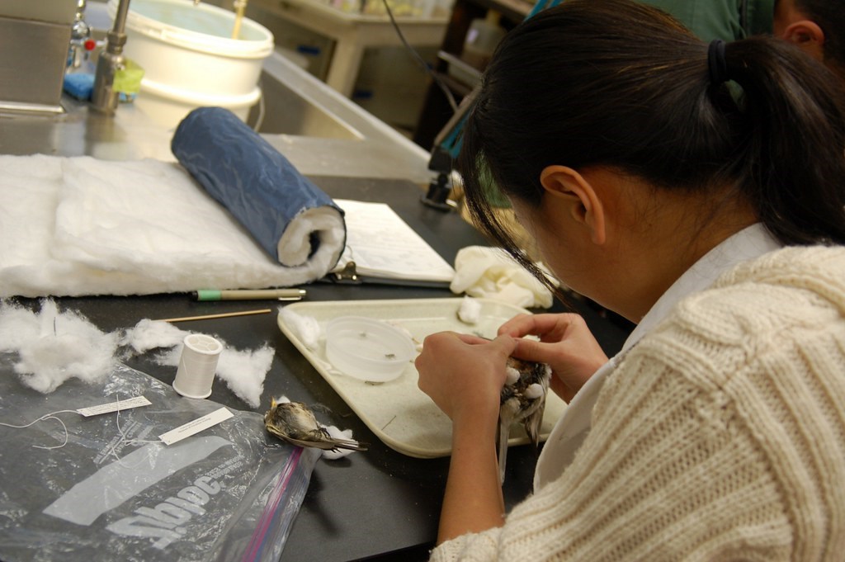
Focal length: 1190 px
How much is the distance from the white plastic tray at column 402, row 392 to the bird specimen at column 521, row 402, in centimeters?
The estimated distance from the bird specimen at column 521, row 402 to the white plastic tray at column 402, row 392 is 13.4 cm.
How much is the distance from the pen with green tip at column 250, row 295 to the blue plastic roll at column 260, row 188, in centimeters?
The estimated distance from the blue plastic roll at column 260, row 188 to the pen with green tip at column 250, row 295 is 14.8 cm.
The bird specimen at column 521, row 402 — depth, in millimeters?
Along the camera's viewing axis, the bird specimen at column 521, row 402 is 1261 mm out.
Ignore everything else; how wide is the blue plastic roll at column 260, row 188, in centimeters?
The blue plastic roll at column 260, row 188 has a width of 9.5 cm.
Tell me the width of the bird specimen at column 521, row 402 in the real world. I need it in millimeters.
Edge to edge, the bird specimen at column 521, row 402 spans 48 mm.
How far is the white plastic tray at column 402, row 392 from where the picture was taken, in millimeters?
Measured from the camera, the white plastic tray at column 402, row 392 is 1301 mm away.
